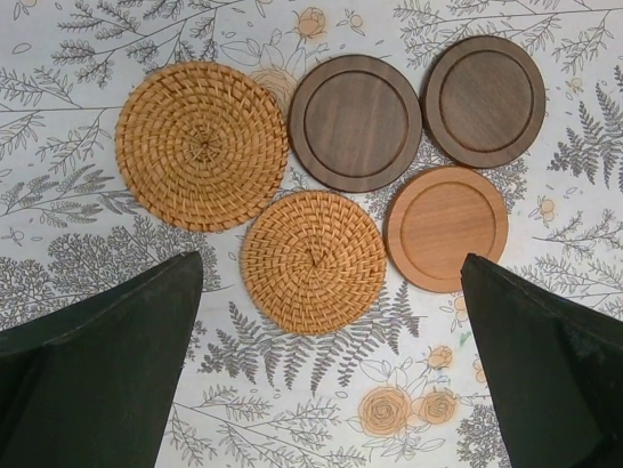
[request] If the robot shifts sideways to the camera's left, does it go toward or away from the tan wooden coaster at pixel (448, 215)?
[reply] Away from.
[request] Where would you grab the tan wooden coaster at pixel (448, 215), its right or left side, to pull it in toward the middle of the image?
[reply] Left.
